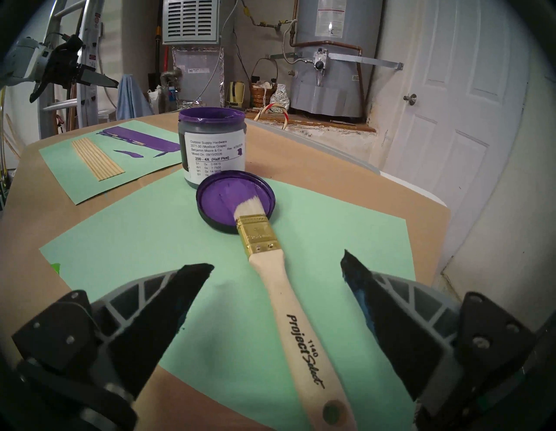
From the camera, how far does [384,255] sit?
0.579 ft

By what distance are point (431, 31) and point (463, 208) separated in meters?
1.005

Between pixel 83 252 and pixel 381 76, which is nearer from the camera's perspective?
pixel 83 252

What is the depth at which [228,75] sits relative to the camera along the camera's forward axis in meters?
1.569

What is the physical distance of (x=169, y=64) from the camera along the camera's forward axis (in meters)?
1.470

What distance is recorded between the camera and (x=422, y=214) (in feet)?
0.795

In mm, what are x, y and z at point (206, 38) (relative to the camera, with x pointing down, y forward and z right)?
(-1031, 1134, -418)

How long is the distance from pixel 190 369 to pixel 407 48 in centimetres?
172.3

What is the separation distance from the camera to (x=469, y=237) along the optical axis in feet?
2.506

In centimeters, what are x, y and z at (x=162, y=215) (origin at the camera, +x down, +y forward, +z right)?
(0.6, 18.9, -10.5)

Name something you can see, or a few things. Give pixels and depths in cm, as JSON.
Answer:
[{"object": "purple-smeared lid", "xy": [219, 203], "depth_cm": 18.9}, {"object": "green paper sheet", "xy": [150, 240], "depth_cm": 16.1}, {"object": "paintbrush", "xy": [297, 325], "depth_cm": 11.0}]

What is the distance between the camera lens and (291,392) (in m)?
0.090

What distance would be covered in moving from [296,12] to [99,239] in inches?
74.91

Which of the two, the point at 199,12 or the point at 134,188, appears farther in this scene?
the point at 199,12

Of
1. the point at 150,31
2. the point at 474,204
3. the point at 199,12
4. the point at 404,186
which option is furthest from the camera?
the point at 150,31

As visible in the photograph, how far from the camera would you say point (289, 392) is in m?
0.090

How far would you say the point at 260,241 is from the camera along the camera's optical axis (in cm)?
15.1

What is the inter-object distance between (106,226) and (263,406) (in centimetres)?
18.1
